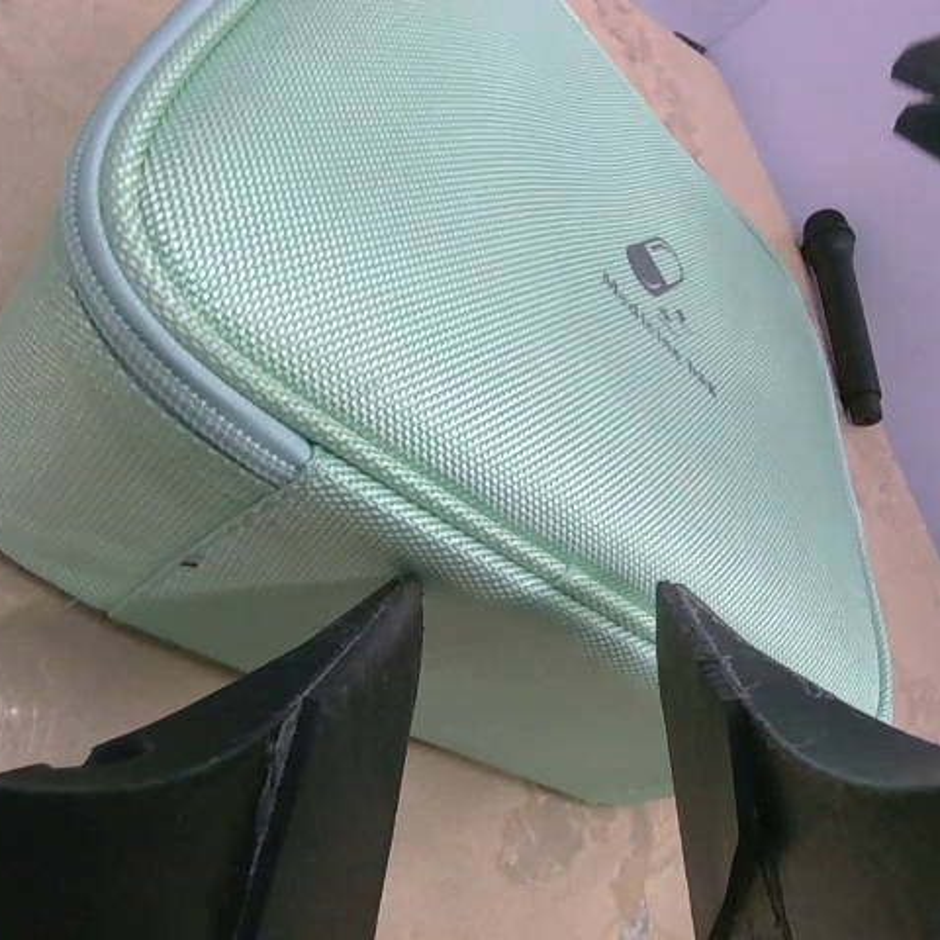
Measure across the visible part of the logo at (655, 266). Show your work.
Actual span ≈ 1.7 cm
Edges: (643, 241), (667, 290)
Span in the image = sqrt((667 - 643)^2 + (290 - 241)^2) = 55 px
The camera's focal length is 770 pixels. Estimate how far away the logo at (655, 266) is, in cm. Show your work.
Depth = focal length * actual span / span in the image = 770 * 1.7 / 55 = 23.8 cm
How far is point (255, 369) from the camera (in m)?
0.12
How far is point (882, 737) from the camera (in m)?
0.08
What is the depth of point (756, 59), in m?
0.79
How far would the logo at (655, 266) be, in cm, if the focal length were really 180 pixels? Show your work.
Depth = focal length * actual span / span in the image = 180 * 1.7 / 55 = 5.6 cm
